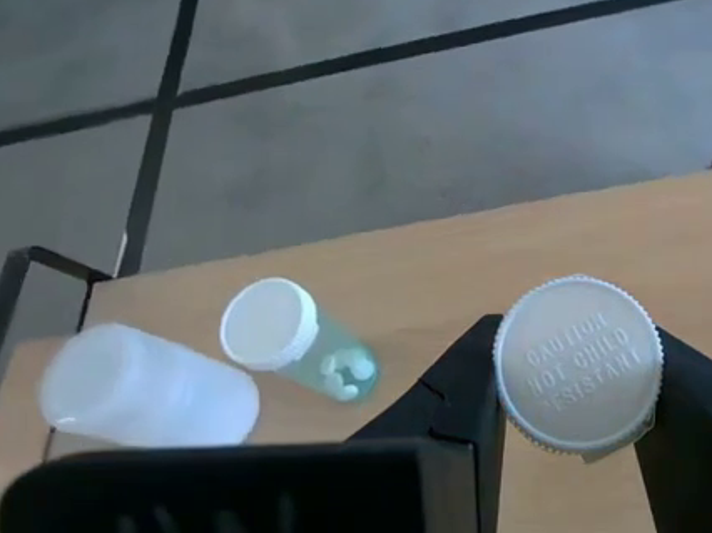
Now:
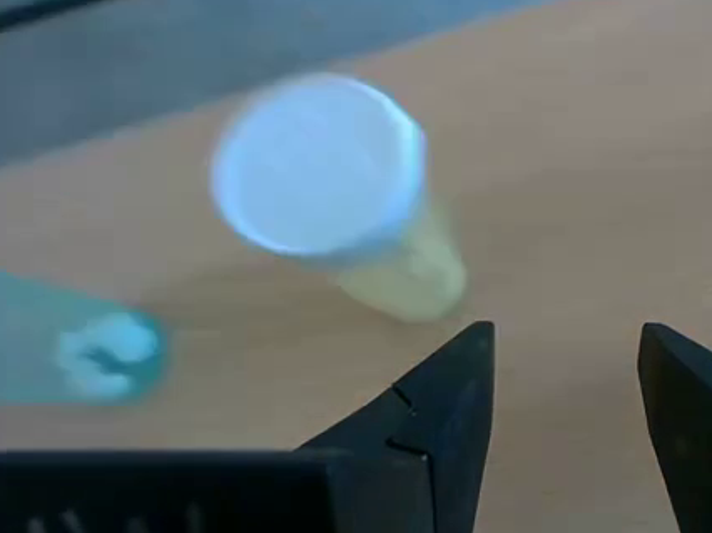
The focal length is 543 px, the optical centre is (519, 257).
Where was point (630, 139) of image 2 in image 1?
[697, 289]
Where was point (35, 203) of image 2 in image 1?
[314, 269]
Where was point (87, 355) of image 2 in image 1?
[338, 370]
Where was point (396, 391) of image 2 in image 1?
on the gripper
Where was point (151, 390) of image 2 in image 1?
[368, 397]
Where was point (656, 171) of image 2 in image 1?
[711, 313]
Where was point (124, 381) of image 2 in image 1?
[355, 390]
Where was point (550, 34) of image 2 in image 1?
[652, 209]
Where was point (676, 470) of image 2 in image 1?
on the gripper
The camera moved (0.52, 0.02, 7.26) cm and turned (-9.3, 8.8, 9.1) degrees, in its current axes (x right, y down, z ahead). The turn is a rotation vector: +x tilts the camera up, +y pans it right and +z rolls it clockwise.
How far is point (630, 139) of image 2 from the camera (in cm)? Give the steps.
In image 1: (697, 289)
Lens distortion: small
Corrected for the turn = (697, 289) rotated by (9.3, -8.8, -9.1) degrees = (605, 180)
Parallax in y = 180 - 139 = 41 px
Pixels from centre = 180 - 257 = -77 px
Depth = (focal length * move down - pixels from centre * move ahead) / parallax = (543 * 0.02 - (-77) * 7.26) / 41 = (10.86 - (-559.02)) / 41 = 569.88 / 41 = 13.9 cm
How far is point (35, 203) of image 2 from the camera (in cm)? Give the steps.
In image 1: (314, 269)
Lens distortion: too large to triangulate
Depth ≈ 14.1 cm
